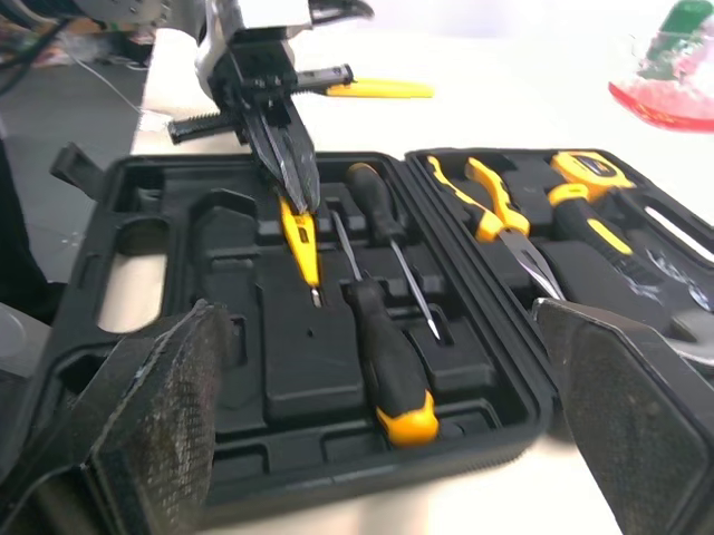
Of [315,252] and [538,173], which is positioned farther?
[538,173]

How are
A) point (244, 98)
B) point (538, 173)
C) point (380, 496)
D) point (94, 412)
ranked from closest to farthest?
point (94, 412), point (380, 496), point (244, 98), point (538, 173)

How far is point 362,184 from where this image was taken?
0.961 feet

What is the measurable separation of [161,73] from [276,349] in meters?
0.44

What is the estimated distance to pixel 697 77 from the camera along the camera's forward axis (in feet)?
2.07

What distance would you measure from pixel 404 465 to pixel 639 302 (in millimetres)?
163

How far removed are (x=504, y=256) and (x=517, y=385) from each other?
0.297ft

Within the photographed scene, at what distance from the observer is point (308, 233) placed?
0.839ft

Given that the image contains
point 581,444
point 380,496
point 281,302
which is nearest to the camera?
point 581,444

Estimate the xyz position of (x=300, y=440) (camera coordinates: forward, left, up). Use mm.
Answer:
(174, 23, -68)

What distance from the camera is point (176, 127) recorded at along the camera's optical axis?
275mm

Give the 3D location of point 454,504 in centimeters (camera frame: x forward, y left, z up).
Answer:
(16.7, -3.7, -9.0)

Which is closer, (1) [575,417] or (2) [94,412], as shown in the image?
(2) [94,412]

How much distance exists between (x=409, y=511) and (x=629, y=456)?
116 millimetres

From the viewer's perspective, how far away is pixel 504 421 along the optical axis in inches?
7.34

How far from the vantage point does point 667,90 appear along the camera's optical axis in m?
0.56

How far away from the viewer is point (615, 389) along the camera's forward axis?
7.1 cm

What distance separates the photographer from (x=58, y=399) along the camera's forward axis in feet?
0.53

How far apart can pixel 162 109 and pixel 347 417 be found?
367mm

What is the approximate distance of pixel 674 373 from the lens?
6.3 centimetres

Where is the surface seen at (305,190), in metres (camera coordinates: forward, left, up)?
(0.265, 0.032, 0.048)

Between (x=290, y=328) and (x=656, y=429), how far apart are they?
160 mm

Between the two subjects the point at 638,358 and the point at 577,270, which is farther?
the point at 577,270
